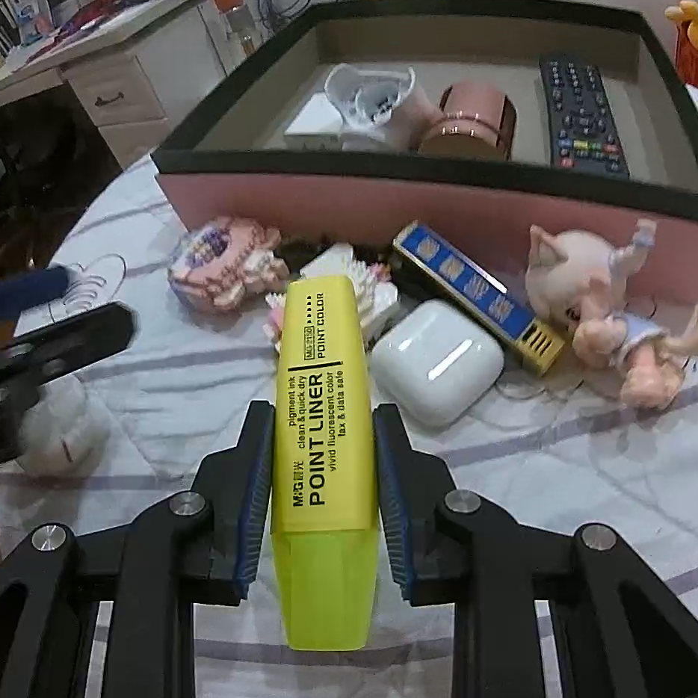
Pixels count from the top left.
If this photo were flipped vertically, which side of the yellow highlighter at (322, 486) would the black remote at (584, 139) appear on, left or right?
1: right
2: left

1

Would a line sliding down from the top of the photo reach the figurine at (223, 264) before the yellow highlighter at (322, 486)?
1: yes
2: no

1

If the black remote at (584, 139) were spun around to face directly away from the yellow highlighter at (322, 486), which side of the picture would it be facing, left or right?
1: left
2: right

2

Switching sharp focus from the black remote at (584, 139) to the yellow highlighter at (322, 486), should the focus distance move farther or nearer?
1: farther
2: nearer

2

